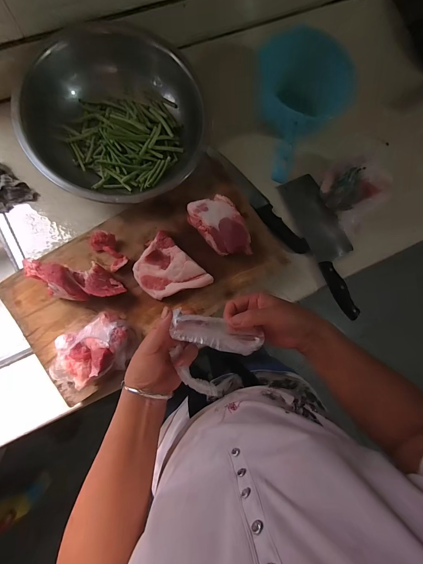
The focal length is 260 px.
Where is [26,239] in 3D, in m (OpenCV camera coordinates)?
(-0.333, -0.074, 0.488)

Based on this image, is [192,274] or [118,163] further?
[118,163]

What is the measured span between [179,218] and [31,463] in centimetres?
138.0

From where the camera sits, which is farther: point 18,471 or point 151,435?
point 18,471

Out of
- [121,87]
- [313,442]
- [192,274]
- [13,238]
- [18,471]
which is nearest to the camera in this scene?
[313,442]

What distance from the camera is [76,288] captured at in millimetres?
401

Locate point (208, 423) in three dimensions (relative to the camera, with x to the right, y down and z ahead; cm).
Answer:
(-0.4, 18.1, 31.7)

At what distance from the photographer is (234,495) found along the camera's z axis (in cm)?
21.0

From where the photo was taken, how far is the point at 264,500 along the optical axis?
7.46 inches

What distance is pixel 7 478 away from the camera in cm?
106.0

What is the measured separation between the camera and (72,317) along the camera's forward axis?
435 millimetres

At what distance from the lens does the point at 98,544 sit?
24.8cm

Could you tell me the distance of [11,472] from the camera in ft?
3.525

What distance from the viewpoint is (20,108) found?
1.451ft

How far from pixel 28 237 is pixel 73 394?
29.4cm

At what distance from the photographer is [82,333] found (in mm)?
390

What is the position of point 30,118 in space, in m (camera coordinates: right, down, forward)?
(-0.290, -0.259, 0.449)

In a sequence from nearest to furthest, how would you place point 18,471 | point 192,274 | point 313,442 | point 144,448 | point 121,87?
point 313,442 < point 144,448 < point 192,274 < point 121,87 < point 18,471

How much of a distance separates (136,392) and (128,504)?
11.6cm

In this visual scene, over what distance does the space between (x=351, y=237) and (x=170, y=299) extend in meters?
0.395

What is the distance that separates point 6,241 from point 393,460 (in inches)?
27.13

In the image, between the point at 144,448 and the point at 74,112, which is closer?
the point at 144,448

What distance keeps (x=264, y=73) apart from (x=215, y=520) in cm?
70.4
